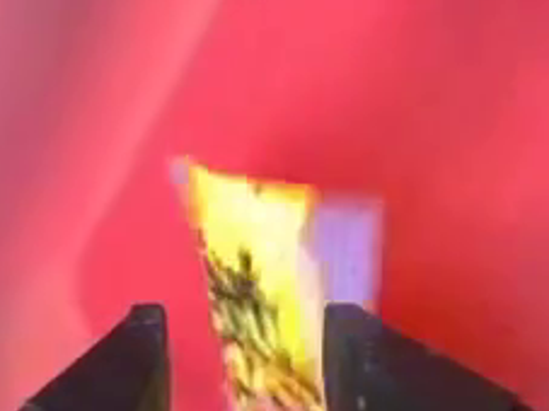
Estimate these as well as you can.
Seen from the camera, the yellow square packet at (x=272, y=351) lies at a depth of 0.153 metres.
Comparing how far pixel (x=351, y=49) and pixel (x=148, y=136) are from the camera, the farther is pixel (x=148, y=136).
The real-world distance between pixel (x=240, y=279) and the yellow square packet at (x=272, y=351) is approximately 0.015 metres.
